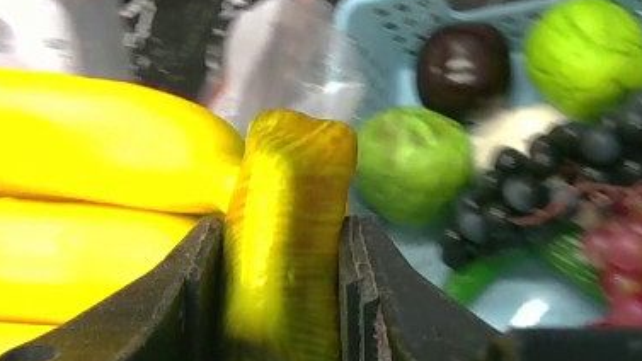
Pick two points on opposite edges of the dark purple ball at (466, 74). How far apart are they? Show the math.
Actual size: about 5.7 cm
Endpoints: (416, 74), (510, 74)
Size in the image = 510 - 416 = 94 px
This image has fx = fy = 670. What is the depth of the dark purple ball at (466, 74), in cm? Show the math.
Distance from the camera = focal length * actual size / size in the image = 670 * 5.7 / 94 = 40.6 cm
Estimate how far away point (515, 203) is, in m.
0.328
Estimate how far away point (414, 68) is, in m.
0.431
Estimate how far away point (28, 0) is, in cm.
30.4
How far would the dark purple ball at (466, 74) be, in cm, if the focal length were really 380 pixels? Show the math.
Distance from the camera = focal length * actual size / size in the image = 380 * 5.7 / 94 = 23.0 cm
